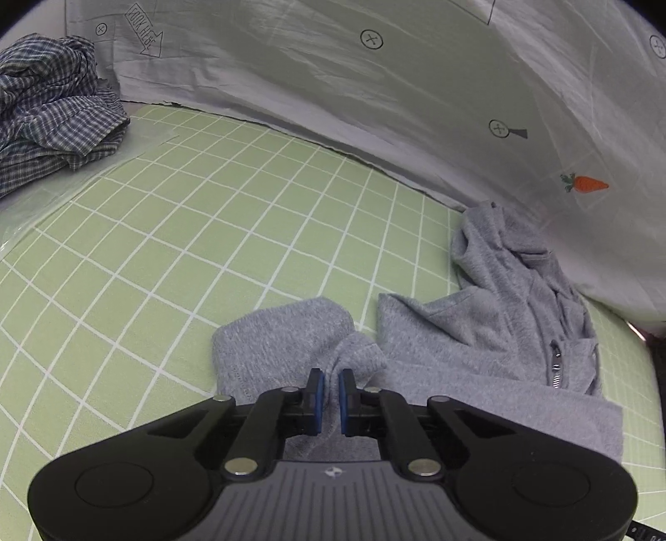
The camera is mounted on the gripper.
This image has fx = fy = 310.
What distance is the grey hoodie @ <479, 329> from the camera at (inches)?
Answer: Approximately 9.6 inches
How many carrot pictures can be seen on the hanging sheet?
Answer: There is one carrot picture.
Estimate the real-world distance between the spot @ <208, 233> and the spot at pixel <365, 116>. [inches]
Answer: Approximately 10.5 inches
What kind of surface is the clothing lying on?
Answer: It is lying on a light green surface with a grid of white lines.
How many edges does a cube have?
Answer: twelve
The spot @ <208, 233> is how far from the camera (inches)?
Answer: Approximately 9.7 inches
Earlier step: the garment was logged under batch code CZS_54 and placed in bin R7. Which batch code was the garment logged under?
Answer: CZS_54
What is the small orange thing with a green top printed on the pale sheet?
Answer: a carrot
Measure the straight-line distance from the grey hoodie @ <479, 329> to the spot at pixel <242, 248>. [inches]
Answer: Approximately 8.3 inches
